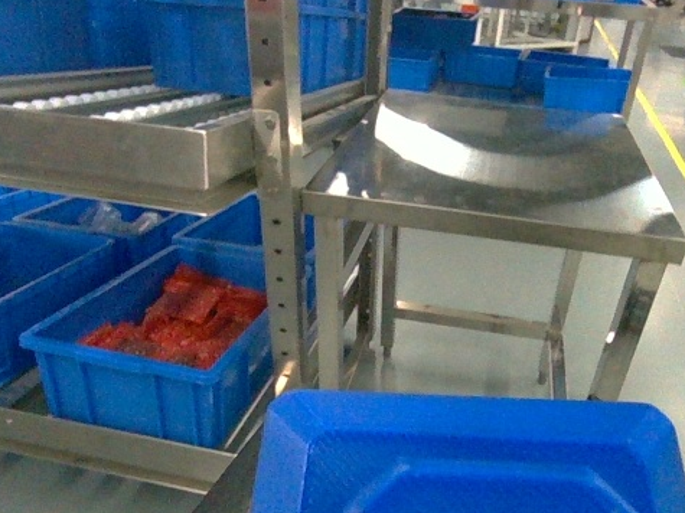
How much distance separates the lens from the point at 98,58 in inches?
49.73

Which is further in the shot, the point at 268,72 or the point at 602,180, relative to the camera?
the point at 602,180

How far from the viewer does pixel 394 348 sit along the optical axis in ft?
5.902

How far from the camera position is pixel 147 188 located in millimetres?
733

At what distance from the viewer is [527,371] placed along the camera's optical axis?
1701mm

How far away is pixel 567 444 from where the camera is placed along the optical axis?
0.064 m

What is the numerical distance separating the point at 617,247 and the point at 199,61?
0.846 meters

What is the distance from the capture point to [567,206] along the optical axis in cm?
83.6

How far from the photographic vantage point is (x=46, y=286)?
48.18 inches

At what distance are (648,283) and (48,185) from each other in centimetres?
80.9

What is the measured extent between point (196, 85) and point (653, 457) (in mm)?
1232

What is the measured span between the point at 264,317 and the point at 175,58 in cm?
53.9

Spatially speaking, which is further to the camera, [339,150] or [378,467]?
[339,150]

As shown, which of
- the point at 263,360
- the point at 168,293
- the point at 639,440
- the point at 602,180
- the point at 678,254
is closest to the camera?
the point at 639,440

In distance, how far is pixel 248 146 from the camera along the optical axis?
795 millimetres

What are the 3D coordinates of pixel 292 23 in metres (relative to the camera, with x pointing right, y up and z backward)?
(-0.061, 0.290, -0.750)

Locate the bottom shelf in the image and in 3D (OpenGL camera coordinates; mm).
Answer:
(67, 435), at (-473, -312, -1034)

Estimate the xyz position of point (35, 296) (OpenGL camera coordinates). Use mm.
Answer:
(-599, -80, -1195)
